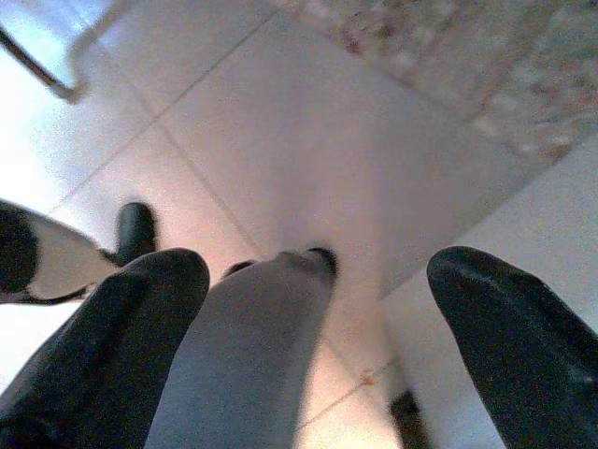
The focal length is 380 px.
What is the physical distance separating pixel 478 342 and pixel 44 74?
0.798 m

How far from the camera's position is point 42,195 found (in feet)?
2.341

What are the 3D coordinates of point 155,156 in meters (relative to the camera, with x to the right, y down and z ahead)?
(-0.260, -0.114, 0.676)

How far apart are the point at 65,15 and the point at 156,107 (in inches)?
9.67

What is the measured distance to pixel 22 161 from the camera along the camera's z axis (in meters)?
0.717

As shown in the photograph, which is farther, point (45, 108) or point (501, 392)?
point (45, 108)

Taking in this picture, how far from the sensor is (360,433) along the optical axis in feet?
2.112

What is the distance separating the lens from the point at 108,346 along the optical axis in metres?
0.061

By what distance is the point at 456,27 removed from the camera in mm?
604

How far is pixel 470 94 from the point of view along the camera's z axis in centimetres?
60.3

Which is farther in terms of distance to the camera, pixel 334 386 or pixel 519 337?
pixel 334 386

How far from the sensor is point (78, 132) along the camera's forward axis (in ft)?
2.280

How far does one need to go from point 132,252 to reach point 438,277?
64.4cm

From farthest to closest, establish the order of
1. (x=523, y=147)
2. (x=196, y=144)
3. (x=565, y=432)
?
(x=196, y=144) → (x=523, y=147) → (x=565, y=432)

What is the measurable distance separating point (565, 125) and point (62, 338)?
2.320 feet

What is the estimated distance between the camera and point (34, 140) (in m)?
0.711

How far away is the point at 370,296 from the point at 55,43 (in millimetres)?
732

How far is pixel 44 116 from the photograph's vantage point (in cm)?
70.4

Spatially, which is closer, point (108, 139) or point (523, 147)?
point (523, 147)

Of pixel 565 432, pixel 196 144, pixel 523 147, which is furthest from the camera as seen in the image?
pixel 196 144

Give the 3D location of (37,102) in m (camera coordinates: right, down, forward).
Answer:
(-0.494, -0.221, 0.705)

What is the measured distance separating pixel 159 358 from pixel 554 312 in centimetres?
7.4

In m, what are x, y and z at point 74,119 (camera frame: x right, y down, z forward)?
(-0.419, -0.187, 0.695)
